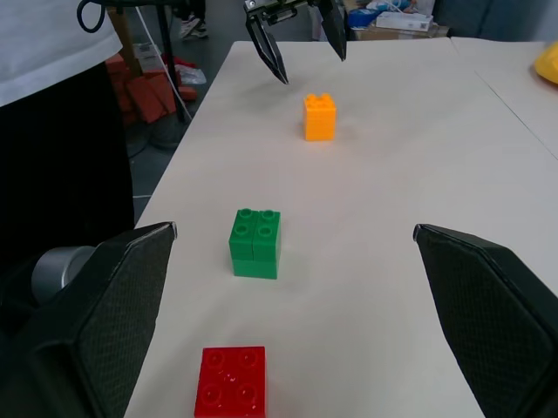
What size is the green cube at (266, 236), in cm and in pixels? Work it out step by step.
Real size ≈ 3.4 cm
Edges: (266, 210), (266, 261)
Apparent size = 261 - 210 = 51 px
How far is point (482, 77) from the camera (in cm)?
49.7
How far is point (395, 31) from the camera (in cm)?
130.3
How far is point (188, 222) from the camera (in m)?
0.28
